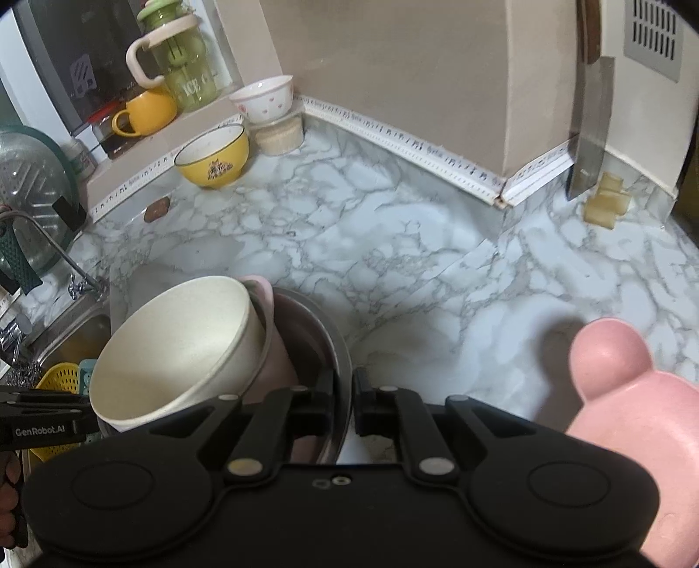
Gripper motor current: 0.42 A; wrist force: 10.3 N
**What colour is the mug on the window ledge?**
Yellow-orange.

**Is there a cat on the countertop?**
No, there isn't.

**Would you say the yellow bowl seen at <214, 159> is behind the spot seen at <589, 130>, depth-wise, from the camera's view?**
yes

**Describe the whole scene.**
This is a kitchen corner with a marble-patterned counter and a metal sink on the left. Several bowls and containers sit on the counter and ledge, including some stacked in a metal basin and a pink dish on the right. A black gripper is in the foreground.

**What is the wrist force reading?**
The wrist force reading is 10.3 N.

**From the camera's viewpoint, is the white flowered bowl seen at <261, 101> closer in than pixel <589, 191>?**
no

